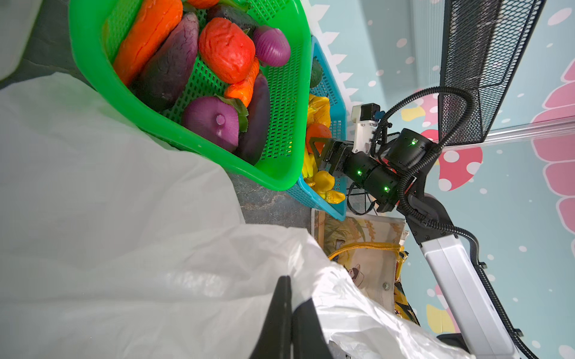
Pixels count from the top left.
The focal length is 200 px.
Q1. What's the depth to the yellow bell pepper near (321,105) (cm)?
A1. The camera is separated from the yellow bell pepper near (321,105) by 44.5 cm.

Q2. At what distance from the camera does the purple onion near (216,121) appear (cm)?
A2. The depth of the purple onion near (216,121) is 23.8 cm.

